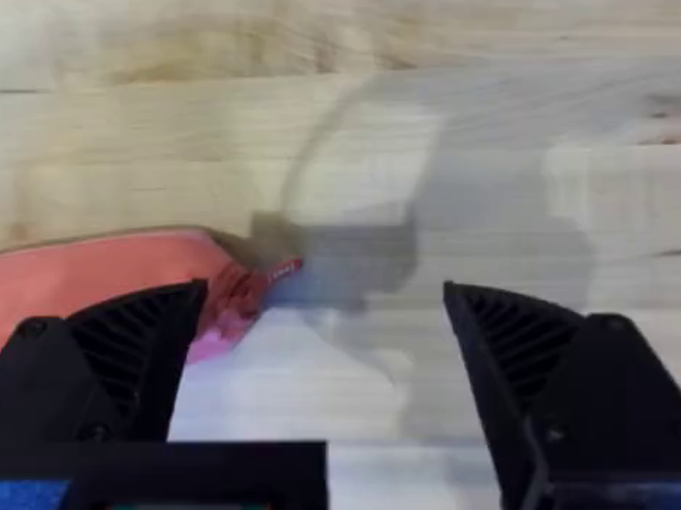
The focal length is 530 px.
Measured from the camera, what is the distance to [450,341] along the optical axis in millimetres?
321

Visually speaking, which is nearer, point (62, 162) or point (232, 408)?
point (62, 162)

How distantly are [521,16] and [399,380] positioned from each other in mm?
217

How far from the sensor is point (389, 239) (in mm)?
311

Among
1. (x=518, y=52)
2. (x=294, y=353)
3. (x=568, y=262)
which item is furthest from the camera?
(x=294, y=353)

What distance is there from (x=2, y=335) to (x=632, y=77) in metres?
0.350

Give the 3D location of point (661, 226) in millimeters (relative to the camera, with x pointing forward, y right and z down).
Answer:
(297, 176, -16)

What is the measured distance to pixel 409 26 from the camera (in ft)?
0.930

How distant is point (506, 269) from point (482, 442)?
4.39 inches

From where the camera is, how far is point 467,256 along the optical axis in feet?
1.016

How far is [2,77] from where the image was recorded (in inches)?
12.05

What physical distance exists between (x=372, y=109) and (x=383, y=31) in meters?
0.041

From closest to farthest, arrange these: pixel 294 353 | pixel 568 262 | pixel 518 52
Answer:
pixel 518 52 < pixel 568 262 < pixel 294 353

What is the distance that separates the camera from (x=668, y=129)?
0.286 metres

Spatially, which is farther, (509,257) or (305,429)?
(305,429)

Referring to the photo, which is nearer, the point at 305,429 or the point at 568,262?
the point at 568,262

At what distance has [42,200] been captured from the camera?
0.322 m

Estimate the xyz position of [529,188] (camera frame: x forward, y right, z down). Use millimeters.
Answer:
(298, 105, -37)

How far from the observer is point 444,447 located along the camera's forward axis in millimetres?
336

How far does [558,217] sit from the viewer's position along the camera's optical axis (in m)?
0.301

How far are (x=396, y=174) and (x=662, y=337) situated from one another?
179 millimetres

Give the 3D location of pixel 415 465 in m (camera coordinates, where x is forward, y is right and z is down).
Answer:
(0.340, 0.047, 0.134)

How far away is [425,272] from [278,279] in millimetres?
88
